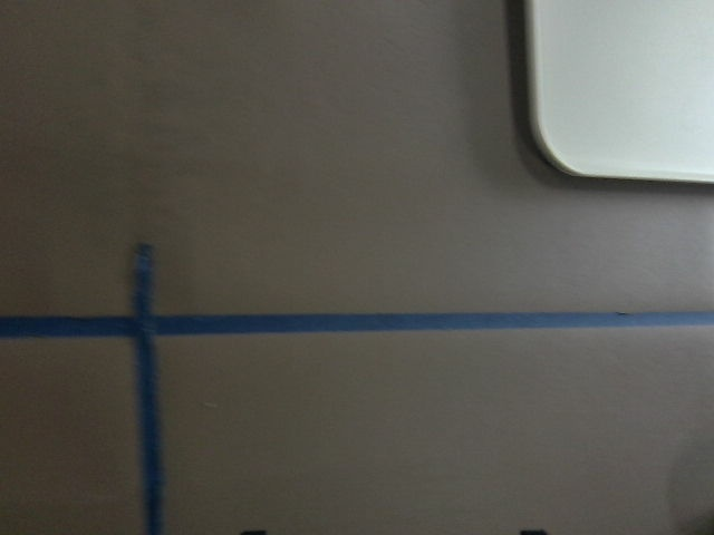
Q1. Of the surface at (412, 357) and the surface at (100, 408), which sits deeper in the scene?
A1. The surface at (412, 357)

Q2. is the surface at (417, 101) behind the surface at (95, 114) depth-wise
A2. Yes

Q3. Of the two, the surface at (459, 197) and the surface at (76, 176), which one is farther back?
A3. The surface at (459, 197)

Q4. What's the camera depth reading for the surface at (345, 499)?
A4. About 28.5 centimetres

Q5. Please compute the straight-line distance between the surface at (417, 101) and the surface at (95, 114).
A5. About 17.1 centimetres

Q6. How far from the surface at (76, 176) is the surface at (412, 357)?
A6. About 19.7 centimetres

